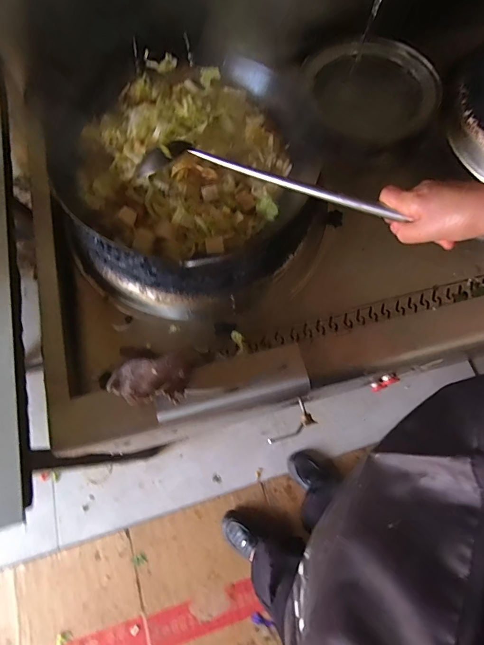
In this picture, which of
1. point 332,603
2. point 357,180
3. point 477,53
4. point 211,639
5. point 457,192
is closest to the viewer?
point 332,603

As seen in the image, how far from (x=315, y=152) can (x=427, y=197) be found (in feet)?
1.28

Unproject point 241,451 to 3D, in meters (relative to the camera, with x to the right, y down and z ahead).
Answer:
(-0.001, 0.446, 1.282)

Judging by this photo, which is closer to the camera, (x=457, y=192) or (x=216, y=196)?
(x=457, y=192)

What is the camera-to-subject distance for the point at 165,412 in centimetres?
59.0

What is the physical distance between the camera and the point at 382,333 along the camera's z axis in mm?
645

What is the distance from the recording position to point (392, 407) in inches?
53.19

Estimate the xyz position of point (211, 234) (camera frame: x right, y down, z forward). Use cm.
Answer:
(-5.0, -14.4, 60.5)

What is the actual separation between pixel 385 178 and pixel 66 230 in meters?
0.65

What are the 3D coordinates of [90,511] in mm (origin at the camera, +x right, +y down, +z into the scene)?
(-491, 616, 1201)

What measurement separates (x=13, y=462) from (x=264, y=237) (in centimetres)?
50.7

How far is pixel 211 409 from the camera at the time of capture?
0.61 meters

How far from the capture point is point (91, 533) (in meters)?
1.18

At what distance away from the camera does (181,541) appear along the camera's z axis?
118.5 cm

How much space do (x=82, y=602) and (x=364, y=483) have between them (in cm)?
125.8

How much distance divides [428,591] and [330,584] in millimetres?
59

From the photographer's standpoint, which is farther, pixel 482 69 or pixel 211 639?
pixel 211 639

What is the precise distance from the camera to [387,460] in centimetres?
25.0

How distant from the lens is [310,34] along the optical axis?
3.121 ft

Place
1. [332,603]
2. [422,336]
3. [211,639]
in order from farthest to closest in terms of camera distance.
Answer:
[211,639] > [422,336] > [332,603]

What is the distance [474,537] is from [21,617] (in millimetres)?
1417

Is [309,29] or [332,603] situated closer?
[332,603]

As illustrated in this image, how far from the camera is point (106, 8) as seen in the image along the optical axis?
76.0 cm
